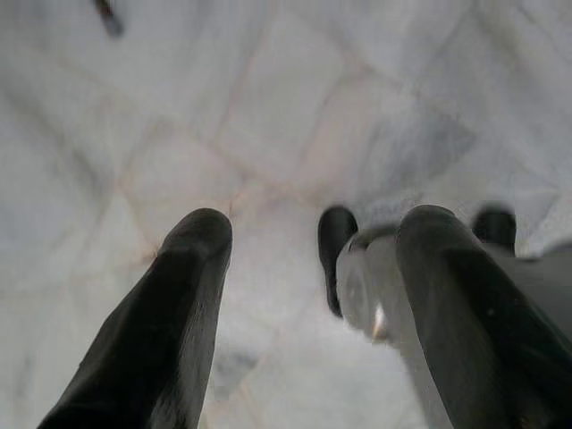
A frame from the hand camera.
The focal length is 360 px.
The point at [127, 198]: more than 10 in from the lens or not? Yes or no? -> yes
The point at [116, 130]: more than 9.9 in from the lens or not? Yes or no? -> yes
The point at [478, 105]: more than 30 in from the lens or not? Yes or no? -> no
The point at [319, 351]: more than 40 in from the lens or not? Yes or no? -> no
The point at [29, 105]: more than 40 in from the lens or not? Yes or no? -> no
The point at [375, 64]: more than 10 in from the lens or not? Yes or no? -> yes
